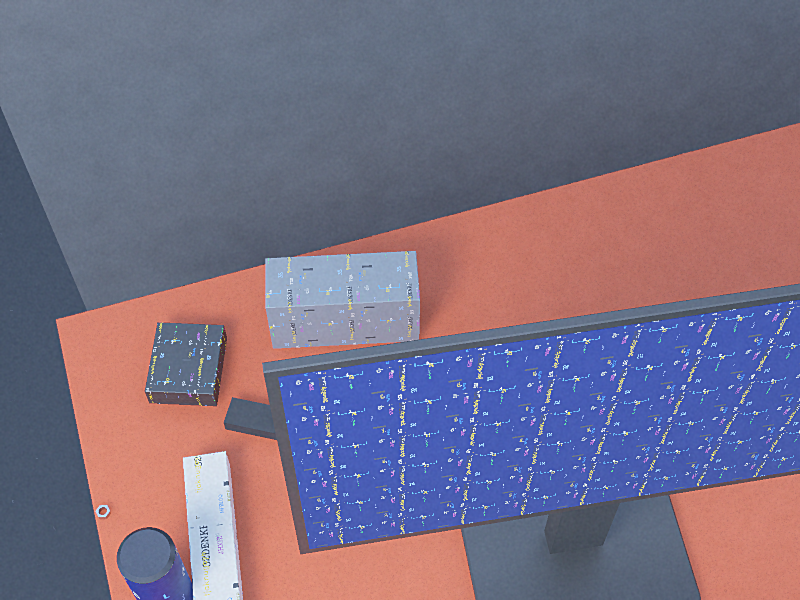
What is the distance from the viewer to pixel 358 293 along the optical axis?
1.272m

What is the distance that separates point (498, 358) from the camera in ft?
2.656

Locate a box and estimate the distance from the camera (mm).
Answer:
[342, 299], 1268 mm

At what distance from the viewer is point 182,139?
1.631 meters

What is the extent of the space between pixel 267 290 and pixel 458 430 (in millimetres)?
436

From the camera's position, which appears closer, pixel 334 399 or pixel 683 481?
pixel 334 399

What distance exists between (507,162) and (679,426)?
3.317 ft

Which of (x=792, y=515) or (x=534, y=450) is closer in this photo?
(x=534, y=450)

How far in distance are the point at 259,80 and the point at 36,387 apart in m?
0.914

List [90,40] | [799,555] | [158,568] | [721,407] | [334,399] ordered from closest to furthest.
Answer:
[334,399]
[721,407]
[158,568]
[799,555]
[90,40]

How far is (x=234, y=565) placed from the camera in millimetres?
1164

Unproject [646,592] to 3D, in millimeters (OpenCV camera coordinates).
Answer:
(244, 289, 1178)

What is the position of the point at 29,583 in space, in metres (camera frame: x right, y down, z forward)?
(-0.625, 0.479, 2.010)

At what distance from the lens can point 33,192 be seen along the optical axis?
8.039ft

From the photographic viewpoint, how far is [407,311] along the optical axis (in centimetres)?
128.6

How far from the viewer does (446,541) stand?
121.6 centimetres

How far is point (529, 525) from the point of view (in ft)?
3.986

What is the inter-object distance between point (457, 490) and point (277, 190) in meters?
0.889
